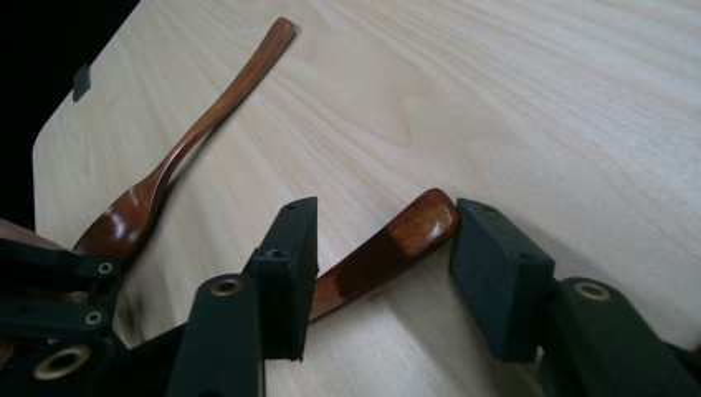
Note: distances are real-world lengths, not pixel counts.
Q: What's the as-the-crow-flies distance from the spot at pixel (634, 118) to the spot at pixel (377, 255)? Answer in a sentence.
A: Going straight from the spot at pixel (634, 118) to the spot at pixel (377, 255) covers 0.08 metres.
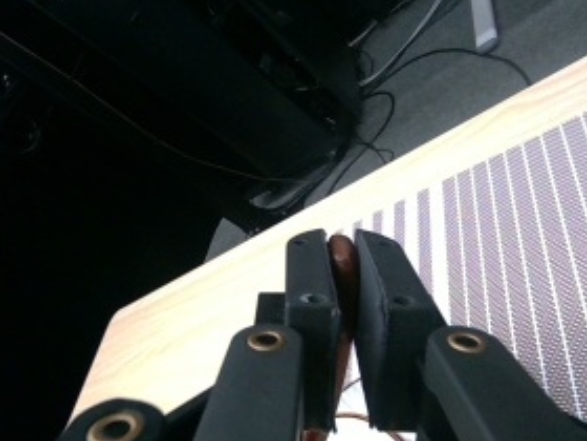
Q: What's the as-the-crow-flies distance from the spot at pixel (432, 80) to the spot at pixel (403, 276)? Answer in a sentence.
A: Going straight from the spot at pixel (432, 80) to the spot at pixel (403, 276) covers 1.66 metres.
